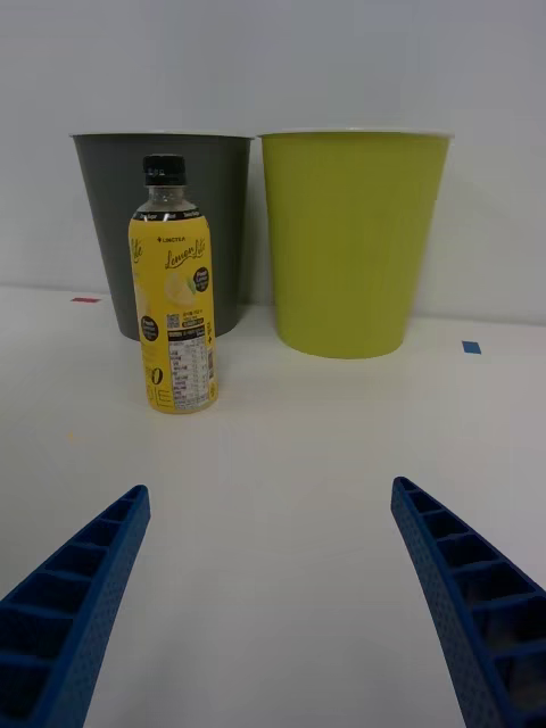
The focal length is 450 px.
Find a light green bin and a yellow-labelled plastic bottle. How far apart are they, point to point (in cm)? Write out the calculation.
Light green bin: pixel (352, 245), depth ~ 44.1 cm
Yellow-labelled plastic bottle: pixel (174, 298), depth ~ 34.2 cm
Difference across the image ~ 16.8 cm
Depth difference = 44.1 - 34.2 = 9.9 cm
Total distance = sqrt(difference across the image**2 + depth difference**2) = sqrt(16.8**2 + 9.9**2) = 19.5 cm
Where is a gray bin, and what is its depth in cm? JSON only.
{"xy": [225, 216], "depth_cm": 49.4}
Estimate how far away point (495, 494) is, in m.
0.301
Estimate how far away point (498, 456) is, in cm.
33.9
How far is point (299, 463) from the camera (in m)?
0.331
